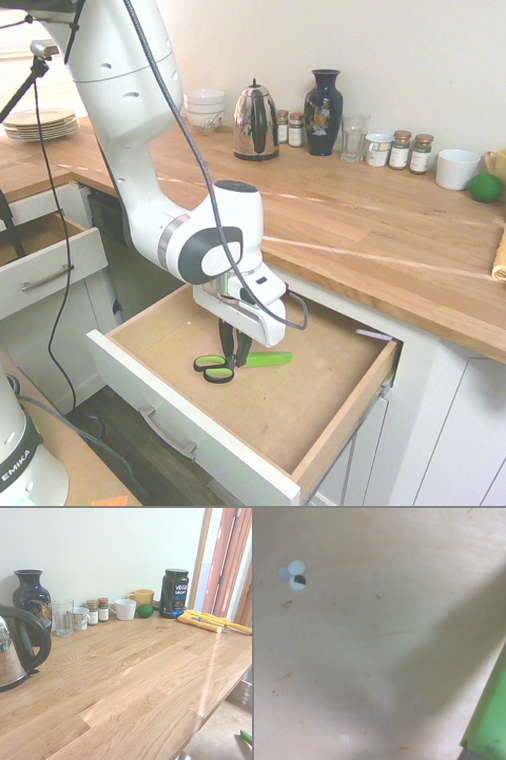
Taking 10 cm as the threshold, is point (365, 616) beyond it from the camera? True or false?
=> true
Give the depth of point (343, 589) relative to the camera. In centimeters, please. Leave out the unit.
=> 18.2
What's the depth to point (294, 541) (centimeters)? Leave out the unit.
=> 18.1
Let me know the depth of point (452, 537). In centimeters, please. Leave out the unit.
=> 18.0
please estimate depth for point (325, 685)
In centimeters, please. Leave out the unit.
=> 18.6
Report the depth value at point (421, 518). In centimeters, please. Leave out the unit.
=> 17.9
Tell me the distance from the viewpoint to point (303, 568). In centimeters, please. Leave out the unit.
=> 18.1
